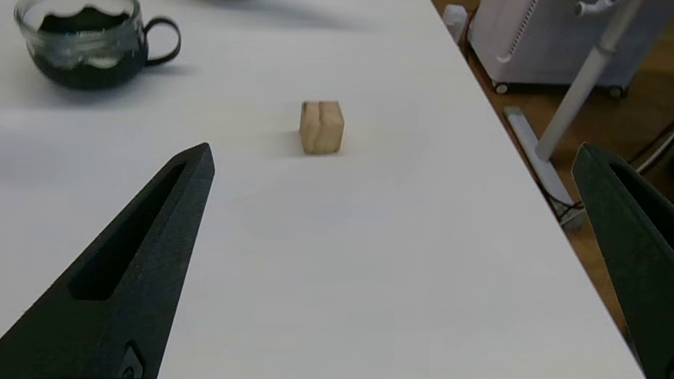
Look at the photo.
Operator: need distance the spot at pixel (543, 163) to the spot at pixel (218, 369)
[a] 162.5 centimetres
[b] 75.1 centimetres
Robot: [a] 162.5 centimetres
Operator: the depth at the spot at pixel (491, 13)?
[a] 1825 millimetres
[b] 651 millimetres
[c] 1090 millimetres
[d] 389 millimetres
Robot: [a] 1825 millimetres
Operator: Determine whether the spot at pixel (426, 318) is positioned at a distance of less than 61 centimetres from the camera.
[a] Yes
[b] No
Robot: [a] Yes
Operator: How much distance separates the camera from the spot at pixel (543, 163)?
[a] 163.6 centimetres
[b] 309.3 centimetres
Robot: [a] 163.6 centimetres
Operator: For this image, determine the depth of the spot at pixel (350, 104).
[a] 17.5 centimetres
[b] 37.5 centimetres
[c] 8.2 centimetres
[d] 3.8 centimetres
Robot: [b] 37.5 centimetres
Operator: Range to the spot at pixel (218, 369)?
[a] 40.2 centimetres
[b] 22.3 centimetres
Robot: [b] 22.3 centimetres
